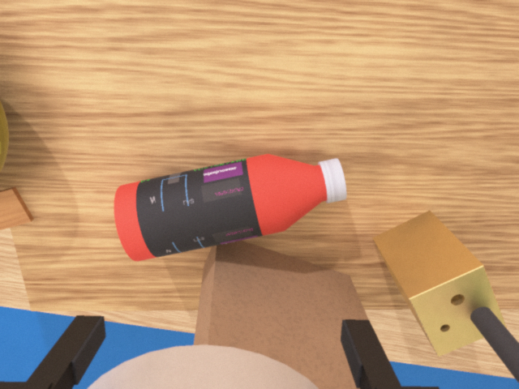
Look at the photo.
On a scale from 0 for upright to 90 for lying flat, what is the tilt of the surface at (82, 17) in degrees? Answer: 90 degrees.
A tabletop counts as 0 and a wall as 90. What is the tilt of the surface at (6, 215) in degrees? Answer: 0 degrees.
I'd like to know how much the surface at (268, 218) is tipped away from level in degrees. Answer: 9 degrees.
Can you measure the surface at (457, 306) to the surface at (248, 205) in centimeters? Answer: 16cm.
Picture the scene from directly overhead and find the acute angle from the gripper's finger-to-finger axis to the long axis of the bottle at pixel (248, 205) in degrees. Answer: 13 degrees.
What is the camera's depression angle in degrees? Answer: 65 degrees.
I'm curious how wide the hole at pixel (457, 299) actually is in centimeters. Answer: 1cm.
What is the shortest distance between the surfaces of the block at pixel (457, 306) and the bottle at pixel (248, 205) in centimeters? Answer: 6cm.
